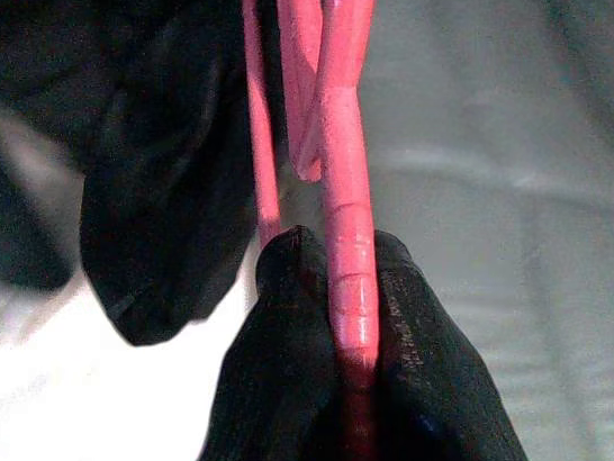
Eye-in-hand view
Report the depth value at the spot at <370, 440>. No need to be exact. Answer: 6 cm.
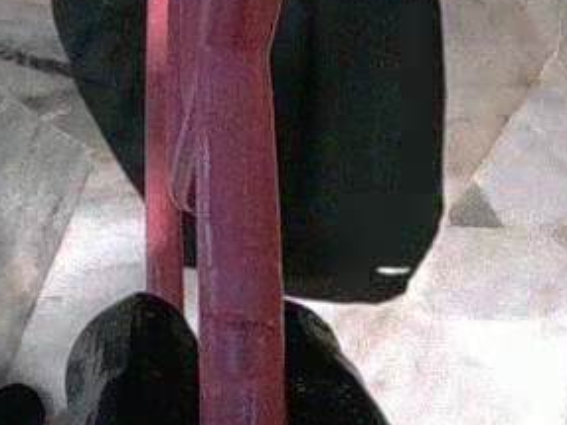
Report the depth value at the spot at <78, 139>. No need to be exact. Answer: 83 cm.
